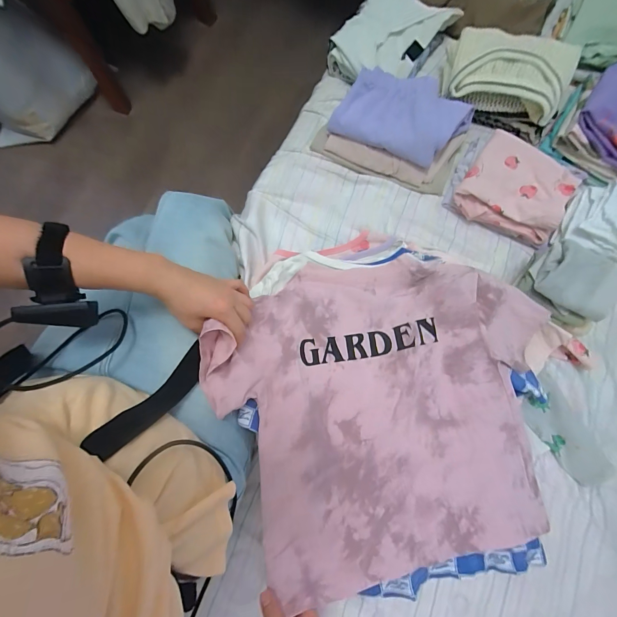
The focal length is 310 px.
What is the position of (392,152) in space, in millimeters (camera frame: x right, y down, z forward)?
(148, -275, 552)

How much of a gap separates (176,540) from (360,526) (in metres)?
0.244

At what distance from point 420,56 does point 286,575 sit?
2.916 ft

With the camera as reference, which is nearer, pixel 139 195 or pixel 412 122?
pixel 412 122

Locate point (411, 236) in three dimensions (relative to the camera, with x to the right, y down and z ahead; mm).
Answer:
(186, -129, 564)

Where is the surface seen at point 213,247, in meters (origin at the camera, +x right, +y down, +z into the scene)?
(-0.150, -0.096, 0.498)

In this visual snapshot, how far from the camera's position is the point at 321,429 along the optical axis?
443 millimetres

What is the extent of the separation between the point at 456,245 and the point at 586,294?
0.195 metres

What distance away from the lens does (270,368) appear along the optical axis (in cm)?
43.1

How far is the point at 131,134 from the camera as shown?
4.091 ft

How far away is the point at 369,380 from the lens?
0.474 metres

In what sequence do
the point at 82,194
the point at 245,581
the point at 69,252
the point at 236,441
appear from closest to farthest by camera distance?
1. the point at 69,252
2. the point at 236,441
3. the point at 245,581
4. the point at 82,194

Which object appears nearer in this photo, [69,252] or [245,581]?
[69,252]

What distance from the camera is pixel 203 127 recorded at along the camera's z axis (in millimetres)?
1211

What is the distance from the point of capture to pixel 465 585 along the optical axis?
45.2 centimetres

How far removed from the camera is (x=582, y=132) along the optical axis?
53.4 centimetres

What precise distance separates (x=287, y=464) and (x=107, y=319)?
322 millimetres

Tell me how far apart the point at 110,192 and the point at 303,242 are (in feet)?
3.931

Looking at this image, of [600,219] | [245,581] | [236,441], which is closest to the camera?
[236,441]

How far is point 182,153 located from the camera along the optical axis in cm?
127.9

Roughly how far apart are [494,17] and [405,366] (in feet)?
2.266

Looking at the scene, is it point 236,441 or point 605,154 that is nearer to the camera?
point 236,441

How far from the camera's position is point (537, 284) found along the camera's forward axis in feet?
1.548
